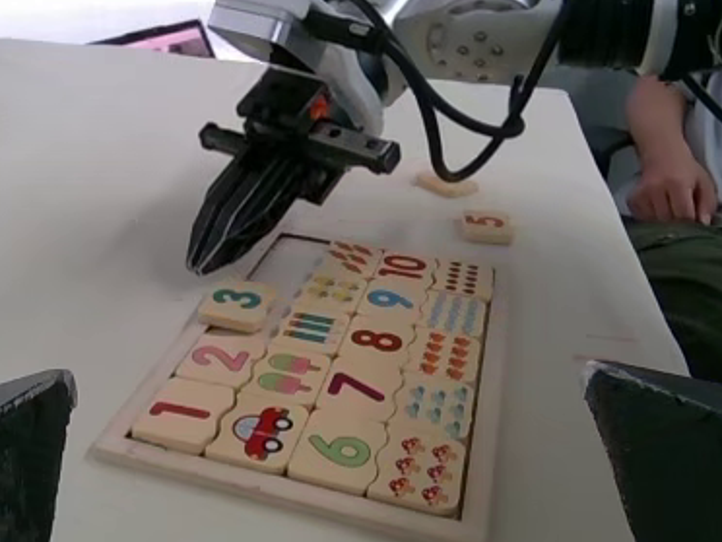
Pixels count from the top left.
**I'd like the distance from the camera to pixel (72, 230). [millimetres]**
399

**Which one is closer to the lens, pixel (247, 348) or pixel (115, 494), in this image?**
pixel (115, 494)

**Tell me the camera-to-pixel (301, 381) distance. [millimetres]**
291

